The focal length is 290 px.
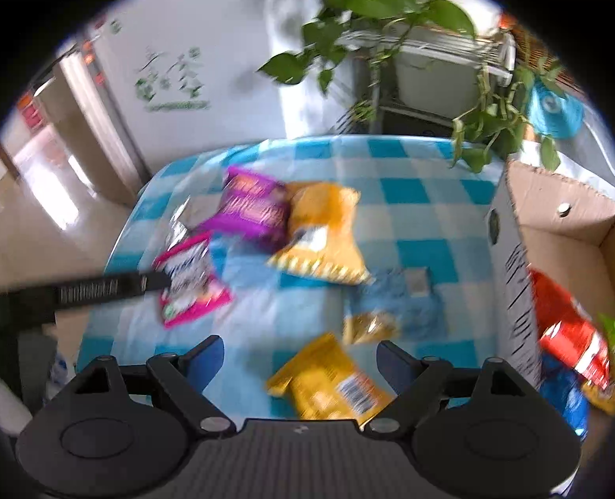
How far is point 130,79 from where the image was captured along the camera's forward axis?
1.550 ft

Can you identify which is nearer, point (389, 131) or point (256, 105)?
point (256, 105)

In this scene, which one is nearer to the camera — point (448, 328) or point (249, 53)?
point (448, 328)

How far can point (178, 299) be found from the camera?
0.814 feet

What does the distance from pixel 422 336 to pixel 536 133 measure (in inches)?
14.77

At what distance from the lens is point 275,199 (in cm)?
28.3

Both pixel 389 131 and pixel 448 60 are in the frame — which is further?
pixel 389 131

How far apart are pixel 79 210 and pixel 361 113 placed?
44.08 inches

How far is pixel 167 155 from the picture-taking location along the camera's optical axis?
0.646 meters

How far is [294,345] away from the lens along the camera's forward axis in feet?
0.742

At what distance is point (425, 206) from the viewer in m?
0.316

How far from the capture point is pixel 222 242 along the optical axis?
0.994 ft

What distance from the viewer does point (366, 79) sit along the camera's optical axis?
1.818 ft

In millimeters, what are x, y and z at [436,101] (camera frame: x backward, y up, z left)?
(-531, 323, -279)

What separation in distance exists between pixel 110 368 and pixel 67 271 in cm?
96.1

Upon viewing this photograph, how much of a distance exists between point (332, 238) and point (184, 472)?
19.8 cm

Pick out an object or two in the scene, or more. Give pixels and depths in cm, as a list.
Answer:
- yellow bag [329,385]: 18.7 cm
- cardboard box [510,267]: 20.2 cm
- table [412,192]: 33.6 cm

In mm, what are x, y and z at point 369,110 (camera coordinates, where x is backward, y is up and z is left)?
(-367, 193, -86)
